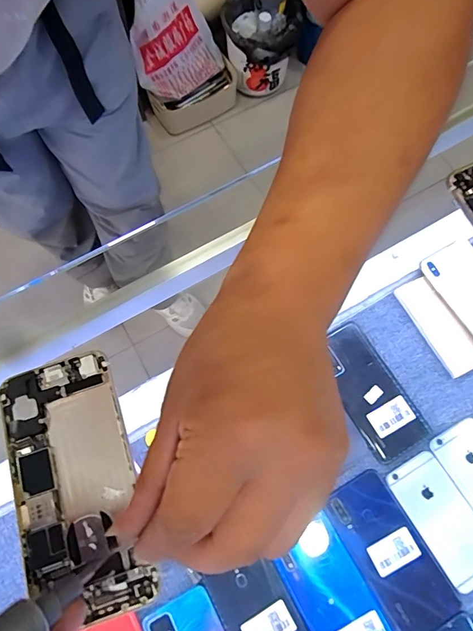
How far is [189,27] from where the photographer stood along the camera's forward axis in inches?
50.04

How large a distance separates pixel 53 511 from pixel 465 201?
0.315m

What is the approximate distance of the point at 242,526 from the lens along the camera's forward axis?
16.4 cm

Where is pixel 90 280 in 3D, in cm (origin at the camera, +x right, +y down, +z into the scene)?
(-41.2, -9.7, 114.7)

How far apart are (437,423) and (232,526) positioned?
414 mm

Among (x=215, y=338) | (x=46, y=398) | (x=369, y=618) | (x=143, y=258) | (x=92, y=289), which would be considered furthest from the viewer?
(x=92, y=289)

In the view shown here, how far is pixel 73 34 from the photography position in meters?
0.524

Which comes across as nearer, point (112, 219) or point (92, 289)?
point (112, 219)

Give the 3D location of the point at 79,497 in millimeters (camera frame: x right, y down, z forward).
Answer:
(-87, 101, 225)

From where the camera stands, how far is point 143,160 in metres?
0.763

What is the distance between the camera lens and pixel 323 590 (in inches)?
17.45

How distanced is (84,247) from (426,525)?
90.1 centimetres

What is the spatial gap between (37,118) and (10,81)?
0.069 m

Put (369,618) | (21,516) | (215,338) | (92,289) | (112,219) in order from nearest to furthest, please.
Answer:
(215,338), (21,516), (369,618), (112,219), (92,289)

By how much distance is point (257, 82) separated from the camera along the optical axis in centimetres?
140.1

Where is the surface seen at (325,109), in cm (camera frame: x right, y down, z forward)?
(5.2, -12.0, 24.2)

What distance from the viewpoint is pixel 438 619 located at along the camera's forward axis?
1.418ft

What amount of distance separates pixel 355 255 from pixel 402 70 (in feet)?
0.374

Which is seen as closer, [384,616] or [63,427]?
[63,427]

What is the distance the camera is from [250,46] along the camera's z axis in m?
1.252

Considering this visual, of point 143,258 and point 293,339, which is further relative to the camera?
point 143,258

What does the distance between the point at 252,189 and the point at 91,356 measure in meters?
1.240

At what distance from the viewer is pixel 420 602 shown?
437mm
